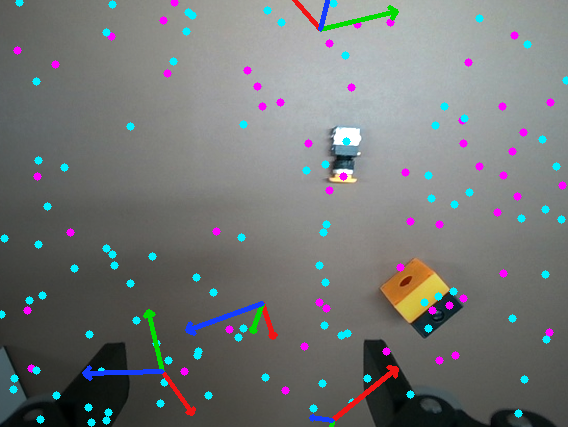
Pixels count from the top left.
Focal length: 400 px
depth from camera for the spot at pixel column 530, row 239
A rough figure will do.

Around 0.61 m.

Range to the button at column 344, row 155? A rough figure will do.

Around 0.57 m.

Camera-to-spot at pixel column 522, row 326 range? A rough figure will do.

Around 0.64 m.

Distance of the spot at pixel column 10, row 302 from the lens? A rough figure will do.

Around 0.60 m.

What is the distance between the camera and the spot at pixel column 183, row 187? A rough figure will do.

Around 0.58 m.

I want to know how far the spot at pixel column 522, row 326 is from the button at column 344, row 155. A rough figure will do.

Around 0.39 m.

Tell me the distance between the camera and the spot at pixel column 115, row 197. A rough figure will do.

Around 0.58 m.

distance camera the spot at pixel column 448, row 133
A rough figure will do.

Around 0.58 m.

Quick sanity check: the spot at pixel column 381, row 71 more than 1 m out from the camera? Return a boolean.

False

